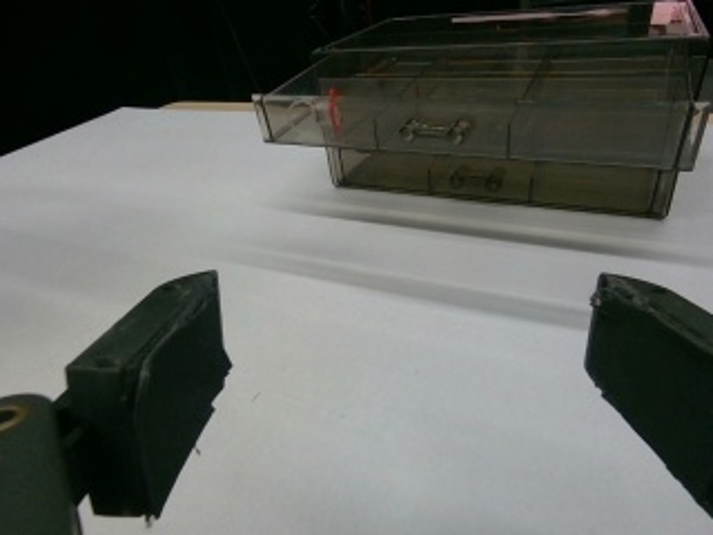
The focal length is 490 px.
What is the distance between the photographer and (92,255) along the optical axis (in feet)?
1.15

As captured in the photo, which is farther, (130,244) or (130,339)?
(130,244)

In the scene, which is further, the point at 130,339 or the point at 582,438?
the point at 582,438

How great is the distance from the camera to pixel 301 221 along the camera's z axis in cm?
35.1

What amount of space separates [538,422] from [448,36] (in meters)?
0.33

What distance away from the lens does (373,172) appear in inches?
14.45

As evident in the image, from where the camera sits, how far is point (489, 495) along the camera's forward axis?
0.17 m

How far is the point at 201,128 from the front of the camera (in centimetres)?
57.2

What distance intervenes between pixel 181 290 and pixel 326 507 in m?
0.12

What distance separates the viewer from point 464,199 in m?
0.35

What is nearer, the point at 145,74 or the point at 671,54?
the point at 671,54

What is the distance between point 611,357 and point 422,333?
5.86 inches

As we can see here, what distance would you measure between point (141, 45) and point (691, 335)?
1533 millimetres

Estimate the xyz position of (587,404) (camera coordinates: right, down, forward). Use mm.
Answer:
(93, 55, 193)

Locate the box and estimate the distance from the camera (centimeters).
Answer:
(515, 105), 22.5 centimeters

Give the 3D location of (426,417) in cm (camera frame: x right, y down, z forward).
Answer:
(2.9, 6.2, 19.8)

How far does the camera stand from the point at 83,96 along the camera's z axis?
4.018ft

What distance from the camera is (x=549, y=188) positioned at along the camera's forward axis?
315 mm
